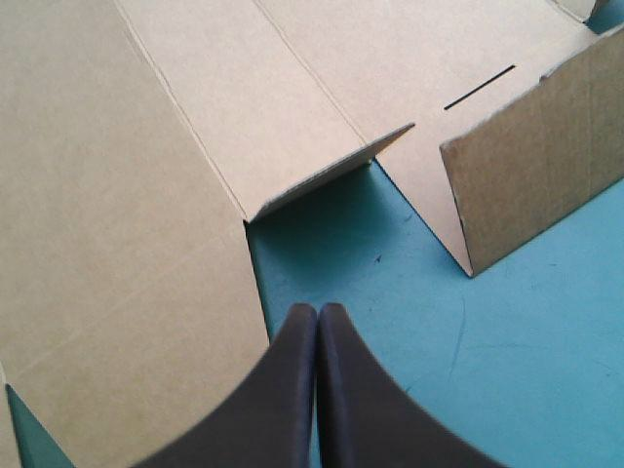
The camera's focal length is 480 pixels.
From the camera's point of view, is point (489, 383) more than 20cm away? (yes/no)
yes
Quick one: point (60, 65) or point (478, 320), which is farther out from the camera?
point (60, 65)
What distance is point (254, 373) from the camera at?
about 8.5cm
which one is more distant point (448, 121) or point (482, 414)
point (448, 121)
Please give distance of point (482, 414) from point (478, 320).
about 5.1cm
